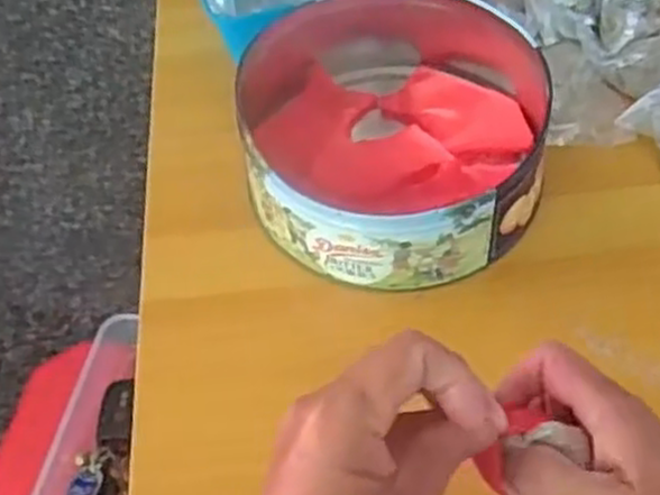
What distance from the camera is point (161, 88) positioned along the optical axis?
0.636 metres

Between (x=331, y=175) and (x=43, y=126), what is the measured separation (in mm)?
928

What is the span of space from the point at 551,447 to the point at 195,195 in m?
0.319

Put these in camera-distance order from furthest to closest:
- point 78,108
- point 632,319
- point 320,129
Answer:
point 78,108 > point 320,129 > point 632,319

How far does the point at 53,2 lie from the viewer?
1.511 meters

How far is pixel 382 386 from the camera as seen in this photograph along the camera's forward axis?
305 millimetres

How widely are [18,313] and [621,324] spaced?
2.855 feet

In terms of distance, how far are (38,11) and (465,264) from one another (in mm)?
1221

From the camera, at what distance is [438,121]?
0.578 meters

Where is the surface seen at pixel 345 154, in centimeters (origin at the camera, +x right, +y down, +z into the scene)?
(1.0, -5.8, 53.9)

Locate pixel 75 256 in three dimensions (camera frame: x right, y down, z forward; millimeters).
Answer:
(-337, 11, 1200)

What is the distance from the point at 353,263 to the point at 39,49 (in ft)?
3.608

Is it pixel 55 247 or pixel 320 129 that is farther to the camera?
pixel 55 247

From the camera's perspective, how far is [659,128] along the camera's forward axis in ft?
1.858

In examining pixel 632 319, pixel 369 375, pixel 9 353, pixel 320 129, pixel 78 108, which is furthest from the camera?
pixel 78 108

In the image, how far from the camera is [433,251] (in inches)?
19.09

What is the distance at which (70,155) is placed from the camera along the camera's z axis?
129.3 centimetres

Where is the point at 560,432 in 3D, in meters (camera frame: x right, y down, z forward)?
(0.091, 0.073, 0.339)

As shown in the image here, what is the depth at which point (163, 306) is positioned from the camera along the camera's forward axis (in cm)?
52.6

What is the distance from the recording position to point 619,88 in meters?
0.599

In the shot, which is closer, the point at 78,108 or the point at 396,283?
the point at 396,283

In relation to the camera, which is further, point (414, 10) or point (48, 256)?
point (48, 256)

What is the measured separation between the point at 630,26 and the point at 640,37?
0.011 meters
